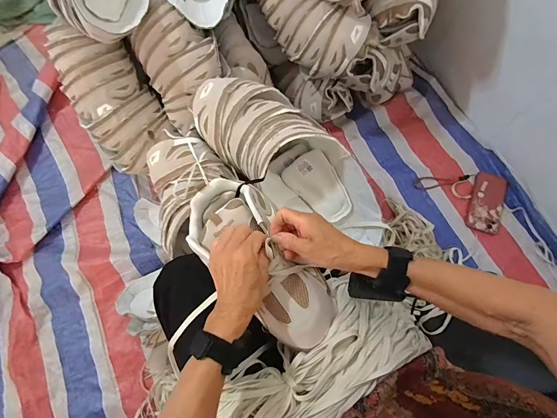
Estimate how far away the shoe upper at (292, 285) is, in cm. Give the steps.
Edges: (198, 191), (329, 330)
Real size parallel to the image plane ≈ 26.0 cm
Size in pixels = √((329 - 198)² + (330 - 191)²) = 191 px
Focal length ≈ 310 px
Depth = focal length × real size / size in pixels = 310 × 26.0 / 191 = 42.2 cm
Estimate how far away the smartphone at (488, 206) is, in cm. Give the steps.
Edges: (492, 174), (481, 231)
Real size parallel to the image plane ≈ 15.2 cm
Size in pixels = √((492 - 481)² + (231 - 174)²) = 58 px
Depth = focal length × real size / size in pixels = 310 × 15.2 / 58 = 81.2 cm
